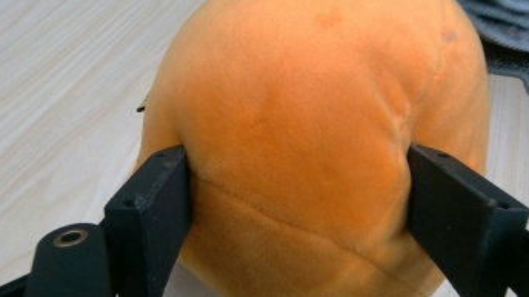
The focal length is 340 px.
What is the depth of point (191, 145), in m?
0.088
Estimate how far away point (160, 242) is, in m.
0.070
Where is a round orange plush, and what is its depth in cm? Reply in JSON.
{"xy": [323, 70], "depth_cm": 7.8}
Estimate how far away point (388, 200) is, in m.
0.081
